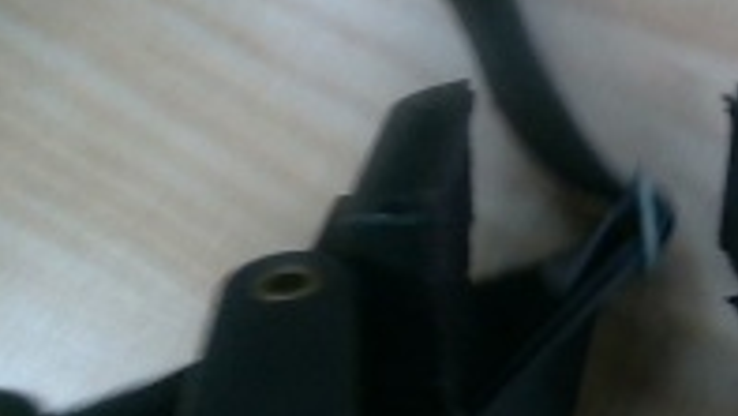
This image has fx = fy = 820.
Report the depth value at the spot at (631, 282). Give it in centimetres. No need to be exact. The spot at (631, 282) sits about 11 cm away.
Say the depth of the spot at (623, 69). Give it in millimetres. Somewhere near 121 mm.
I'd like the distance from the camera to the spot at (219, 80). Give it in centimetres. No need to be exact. Around 13 cm.
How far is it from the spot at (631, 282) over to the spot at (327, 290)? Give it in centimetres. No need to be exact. Roughly 6 cm in a straight line.
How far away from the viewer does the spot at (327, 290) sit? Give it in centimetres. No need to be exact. 7 cm or so.
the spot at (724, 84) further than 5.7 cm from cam yes
